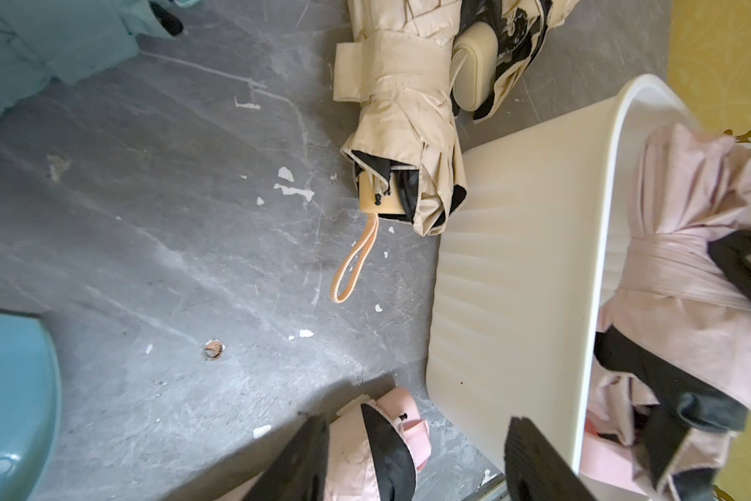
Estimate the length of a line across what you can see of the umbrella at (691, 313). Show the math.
Physical size ≈ 17.2 cm
Opposite edges: (644, 492), (736, 144)
Size in the image = sqrt((736 - 644)^2 + (492 - 144)^2) = 360 px
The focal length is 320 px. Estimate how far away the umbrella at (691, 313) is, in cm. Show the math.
Distance = focal length * physical size / size in the image = 320 * 17.2 / 360 = 15.3 cm
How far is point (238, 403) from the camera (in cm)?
18.9
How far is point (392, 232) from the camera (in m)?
0.241
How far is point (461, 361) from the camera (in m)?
0.225
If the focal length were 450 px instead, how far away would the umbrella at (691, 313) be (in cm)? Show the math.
Distance = focal length * physical size / size in the image = 450 * 17.2 / 360 = 21.5 cm
